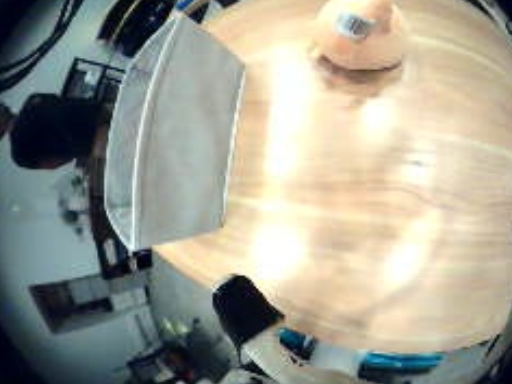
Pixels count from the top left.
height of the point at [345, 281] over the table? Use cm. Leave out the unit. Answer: 0.0
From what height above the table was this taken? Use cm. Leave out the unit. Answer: 21.9
